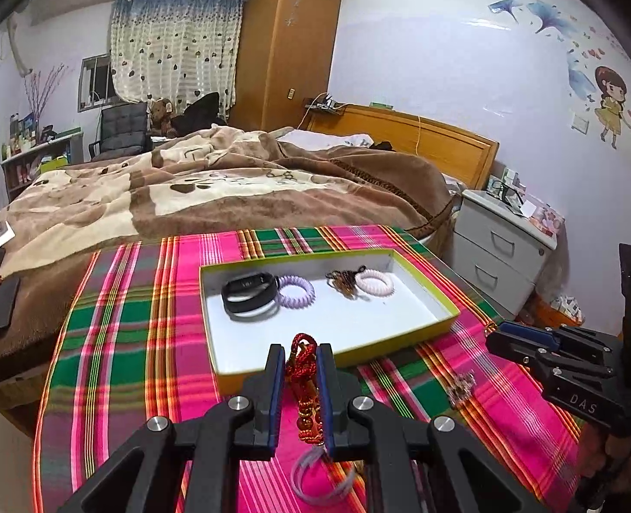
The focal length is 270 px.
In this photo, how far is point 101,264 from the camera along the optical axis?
0.973 feet

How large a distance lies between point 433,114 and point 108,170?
171.3 cm

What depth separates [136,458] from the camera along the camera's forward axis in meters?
0.043

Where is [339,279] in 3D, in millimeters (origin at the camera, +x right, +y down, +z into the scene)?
(31, 29, 332)

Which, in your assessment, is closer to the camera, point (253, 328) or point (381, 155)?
point (253, 328)

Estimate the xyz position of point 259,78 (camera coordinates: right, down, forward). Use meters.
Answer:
(-0.411, -1.426, 1.726)

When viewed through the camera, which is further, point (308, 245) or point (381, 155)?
point (381, 155)

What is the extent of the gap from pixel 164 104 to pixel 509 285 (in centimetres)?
265.7

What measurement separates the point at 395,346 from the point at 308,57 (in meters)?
2.233

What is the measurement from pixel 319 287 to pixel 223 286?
0.119m

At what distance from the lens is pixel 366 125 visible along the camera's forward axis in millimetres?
1612

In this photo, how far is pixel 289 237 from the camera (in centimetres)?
44.2

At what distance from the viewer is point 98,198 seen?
60.5 cm

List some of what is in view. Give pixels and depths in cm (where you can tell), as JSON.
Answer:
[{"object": "red corded bracelet", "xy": [304, 351]}, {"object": "plaid cloth", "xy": [132, 326], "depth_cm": 22.4}]

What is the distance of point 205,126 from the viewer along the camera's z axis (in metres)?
2.047

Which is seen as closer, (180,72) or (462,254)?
(462,254)

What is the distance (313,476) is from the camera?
14.1cm

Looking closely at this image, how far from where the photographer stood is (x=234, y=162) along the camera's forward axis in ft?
3.348
